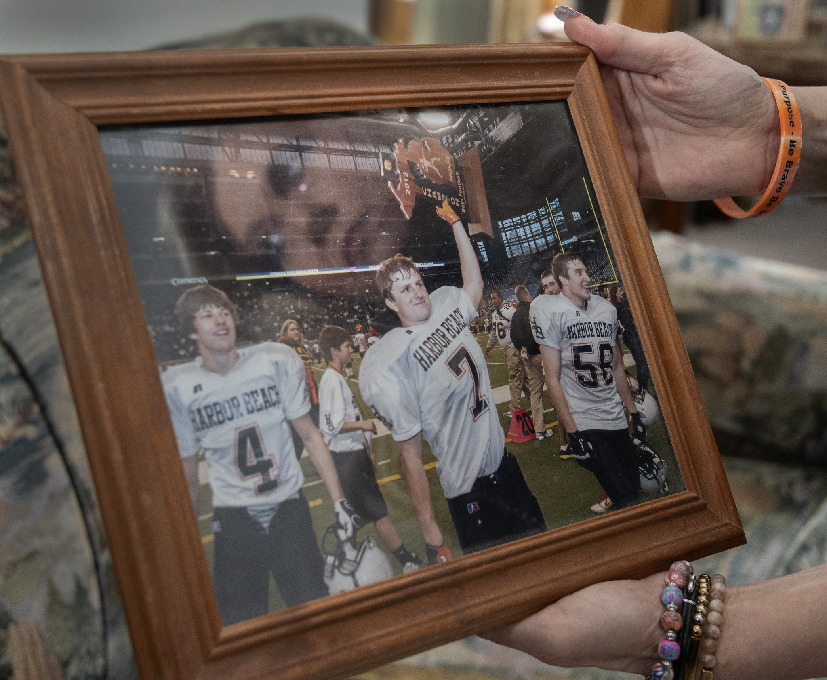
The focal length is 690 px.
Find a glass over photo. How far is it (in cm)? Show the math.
Pixel: (385, 341)
Edge pixels: (112, 188), (679, 490)
Size in pixels = √((679 − 112)² + (490 − 188)²) = 642 px
Actual size ≈ 24.1 cm
Distance from the camera = focal length × actual size ÷ size in pixels = 690 × 24.1 ÷ 642 = 25.9 cm
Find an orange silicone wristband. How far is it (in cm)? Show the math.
Pixel: (784, 155)
Edge pixels: (756, 217), (794, 96)
Size in pixels = √((794 − 756)² + (217 − 96)²) = 127 px
Actual size ≈ 6.4 cm
Distance from the camera = focal length × actual size ÷ size in pixels = 690 × 6.4 ÷ 127 = 34.8 cm
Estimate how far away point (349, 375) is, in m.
0.251
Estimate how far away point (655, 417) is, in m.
0.294
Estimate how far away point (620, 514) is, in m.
0.274
